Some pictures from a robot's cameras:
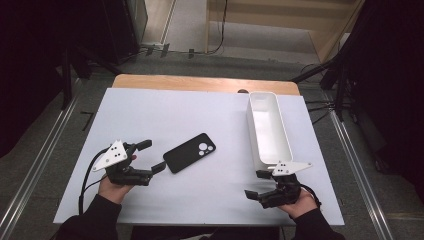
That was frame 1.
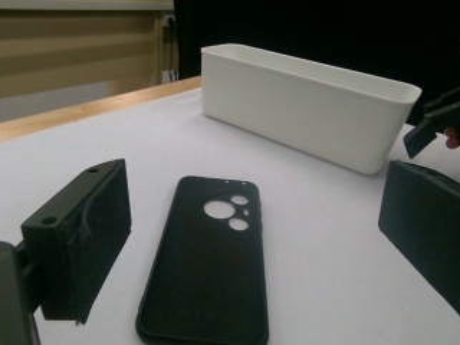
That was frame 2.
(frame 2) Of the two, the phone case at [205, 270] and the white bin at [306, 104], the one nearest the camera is the phone case.
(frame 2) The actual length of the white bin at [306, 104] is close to 10.1 inches.
